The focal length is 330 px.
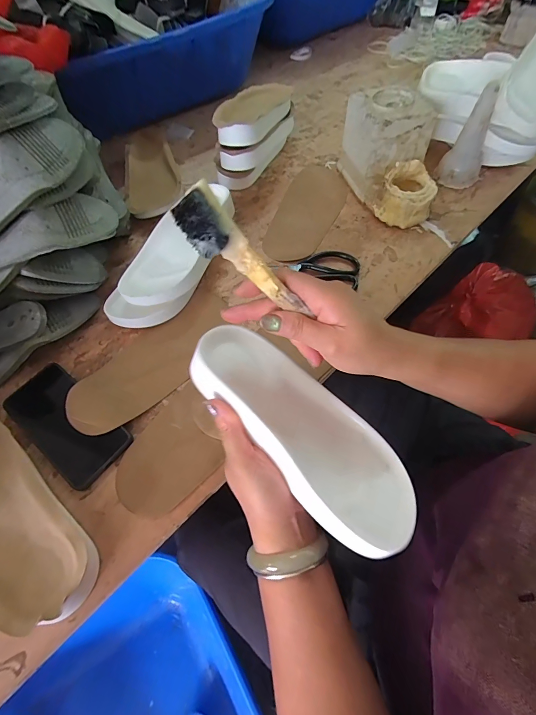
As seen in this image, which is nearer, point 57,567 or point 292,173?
point 57,567

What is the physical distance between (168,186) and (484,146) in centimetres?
54.6

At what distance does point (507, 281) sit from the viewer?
1.077m

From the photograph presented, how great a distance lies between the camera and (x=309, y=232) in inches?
21.85

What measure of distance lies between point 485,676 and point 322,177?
0.687 meters

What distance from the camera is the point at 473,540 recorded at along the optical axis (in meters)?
0.221

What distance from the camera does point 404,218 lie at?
53.0 cm

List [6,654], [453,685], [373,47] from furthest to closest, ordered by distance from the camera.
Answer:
[373,47]
[6,654]
[453,685]

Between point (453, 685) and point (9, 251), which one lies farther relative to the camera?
point (9, 251)

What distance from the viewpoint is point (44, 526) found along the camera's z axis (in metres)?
0.318

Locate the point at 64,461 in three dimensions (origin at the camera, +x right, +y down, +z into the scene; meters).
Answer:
(-0.229, 0.117, 0.376)

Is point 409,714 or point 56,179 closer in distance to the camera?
point 409,714

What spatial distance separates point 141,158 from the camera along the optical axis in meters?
0.650

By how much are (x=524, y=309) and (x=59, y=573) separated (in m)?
1.256

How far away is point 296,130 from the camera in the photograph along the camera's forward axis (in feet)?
2.371

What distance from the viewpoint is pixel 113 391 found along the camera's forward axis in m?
0.420

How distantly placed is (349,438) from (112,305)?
1.158ft

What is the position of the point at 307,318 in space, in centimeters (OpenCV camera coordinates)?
(3.1, -3.0, 26.5)

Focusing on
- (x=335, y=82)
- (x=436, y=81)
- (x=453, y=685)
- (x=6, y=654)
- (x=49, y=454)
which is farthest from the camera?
(x=335, y=82)

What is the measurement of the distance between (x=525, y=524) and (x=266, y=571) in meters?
0.184

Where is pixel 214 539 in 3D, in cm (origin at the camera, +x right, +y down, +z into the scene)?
(-7.6, 25.9, 47.6)

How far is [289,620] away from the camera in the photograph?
255mm

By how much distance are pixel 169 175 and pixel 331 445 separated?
0.570 metres
